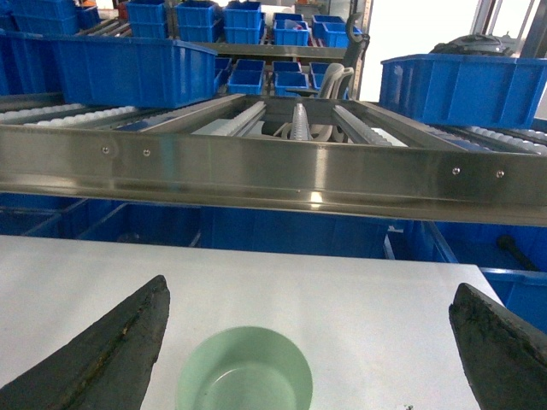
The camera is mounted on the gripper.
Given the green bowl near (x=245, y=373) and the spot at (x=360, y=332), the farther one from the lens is the spot at (x=360, y=332).
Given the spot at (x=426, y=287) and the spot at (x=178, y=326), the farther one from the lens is the spot at (x=426, y=287).
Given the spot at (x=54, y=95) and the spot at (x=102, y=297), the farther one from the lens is the spot at (x=54, y=95).
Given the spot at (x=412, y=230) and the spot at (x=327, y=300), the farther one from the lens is the spot at (x=412, y=230).
